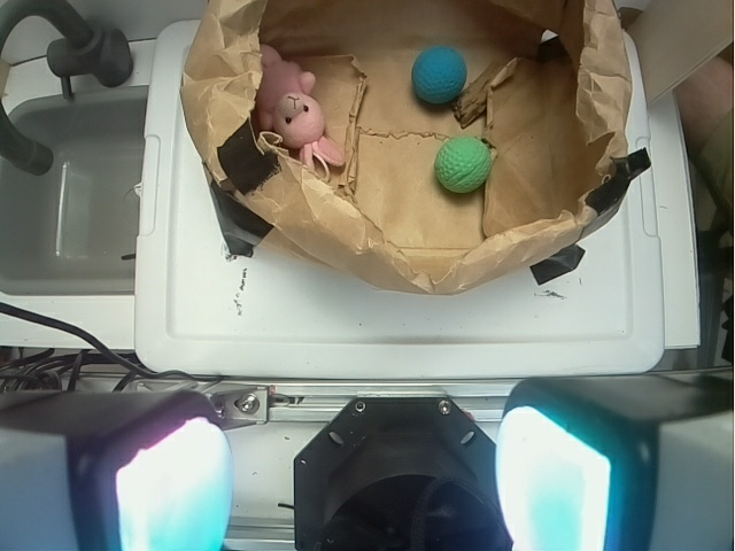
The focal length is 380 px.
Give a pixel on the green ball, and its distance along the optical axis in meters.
465,164, 0.262 m
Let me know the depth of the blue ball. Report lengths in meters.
0.267 m.
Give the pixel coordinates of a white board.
379,323
